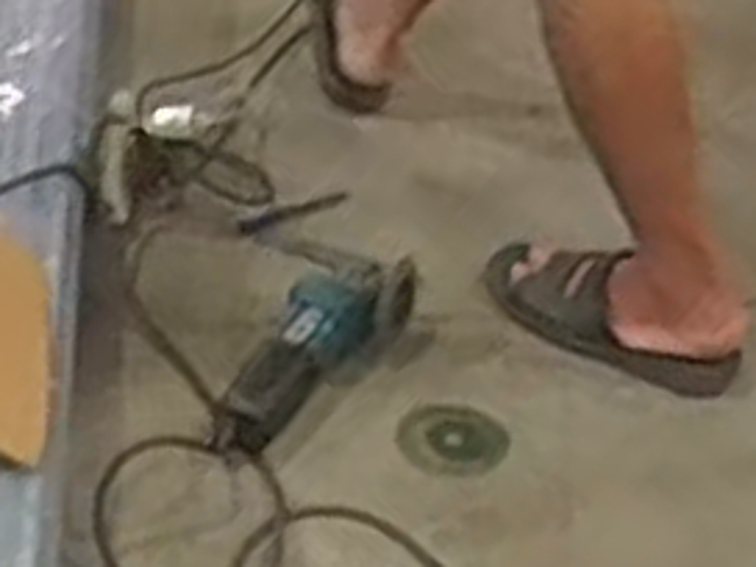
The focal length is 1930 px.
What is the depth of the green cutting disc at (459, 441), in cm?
175.7
